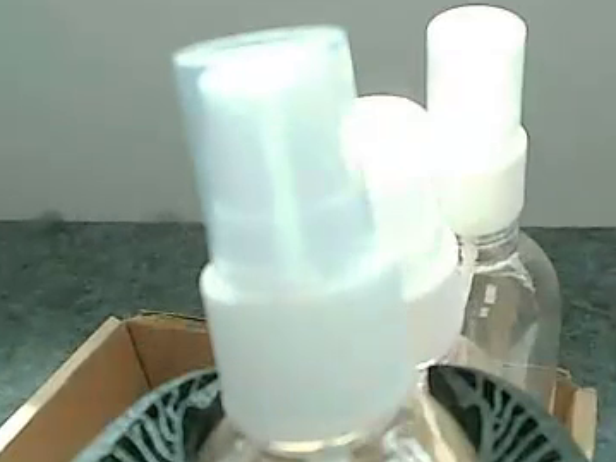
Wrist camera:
viewer distance to the surface at (7, 2) (mm): 348
camera-to-surface at (555, 160) distance (mm): 327
the surface at (60, 28) depth from viewpoint (mm): 348
depth to the surface at (131, 418) (mm): 104
depth reading for the surface at (359, 19) (mm): 313
viewer distance to the surface at (606, 11) (mm): 288
true distance the surface at (131, 418) to the surface at (359, 19) (mm): 241
Euclidean the surface at (114, 145)–the surface at (60, 28) (mm): 58
